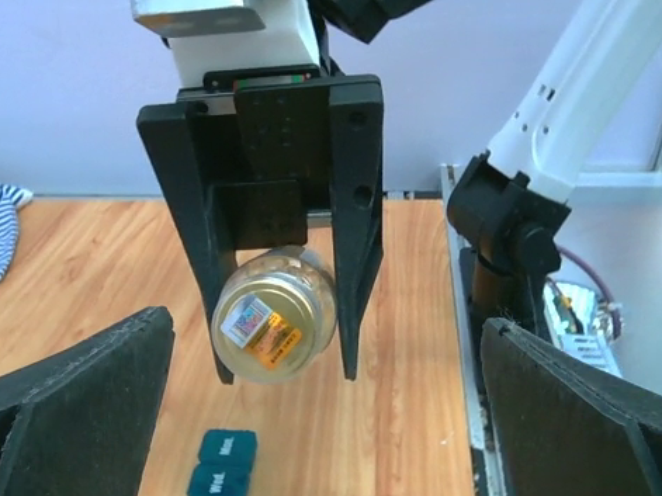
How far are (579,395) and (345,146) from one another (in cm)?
15.4

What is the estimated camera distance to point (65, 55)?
29.36 inches

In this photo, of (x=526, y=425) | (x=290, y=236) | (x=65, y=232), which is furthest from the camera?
(x=65, y=232)

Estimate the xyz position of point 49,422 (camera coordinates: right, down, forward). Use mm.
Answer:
(-45, 28, 86)

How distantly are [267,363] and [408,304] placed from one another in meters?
0.362

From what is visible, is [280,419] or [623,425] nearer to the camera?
[623,425]

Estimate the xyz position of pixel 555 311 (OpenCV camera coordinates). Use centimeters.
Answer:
(21.1, 5.9, 51.6)

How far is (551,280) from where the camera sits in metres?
0.543

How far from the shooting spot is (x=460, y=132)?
2.485 feet

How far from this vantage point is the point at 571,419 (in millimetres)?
92

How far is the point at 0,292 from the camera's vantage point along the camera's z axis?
596 millimetres

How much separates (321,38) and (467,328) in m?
0.314

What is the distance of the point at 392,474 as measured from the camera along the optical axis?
39.4cm

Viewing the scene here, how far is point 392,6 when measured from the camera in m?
0.286

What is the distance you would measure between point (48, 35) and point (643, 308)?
789mm

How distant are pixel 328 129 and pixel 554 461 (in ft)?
0.558

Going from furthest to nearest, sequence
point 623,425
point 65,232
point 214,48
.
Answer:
1. point 65,232
2. point 214,48
3. point 623,425

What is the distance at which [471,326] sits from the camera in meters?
0.507

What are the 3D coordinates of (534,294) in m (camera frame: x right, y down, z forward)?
(0.172, 0.039, 0.466)

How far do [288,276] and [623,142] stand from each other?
673 millimetres

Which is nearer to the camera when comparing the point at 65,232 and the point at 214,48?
the point at 214,48

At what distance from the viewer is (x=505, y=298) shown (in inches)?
18.77

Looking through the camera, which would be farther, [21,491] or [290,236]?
[290,236]
